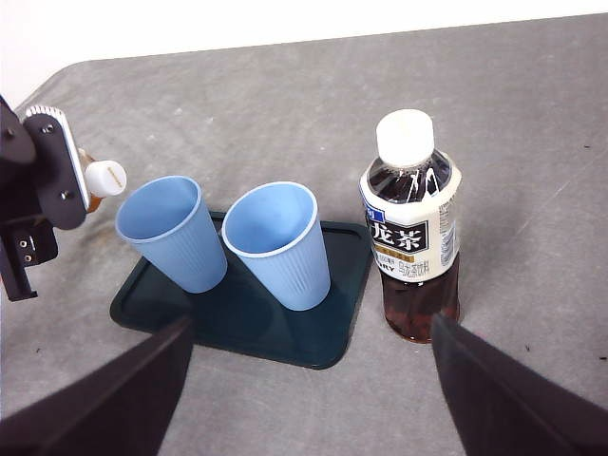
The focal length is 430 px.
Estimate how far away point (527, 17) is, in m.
0.64
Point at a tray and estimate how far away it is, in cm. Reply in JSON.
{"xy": [238, 324], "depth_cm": 41.3}
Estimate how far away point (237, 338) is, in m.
0.40
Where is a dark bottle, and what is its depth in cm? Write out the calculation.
Position in the image: (410, 229)
Opposite edges: (368, 225), (456, 226)
Size in pixels = √((456 - 368)² + (226 - 225)²) = 88 px
Physical size ≈ 5.4 cm
Distance from the camera = focal length × physical size / size in pixels = 430 × 5.4 / 88 = 26.4 cm
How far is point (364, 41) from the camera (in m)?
0.71
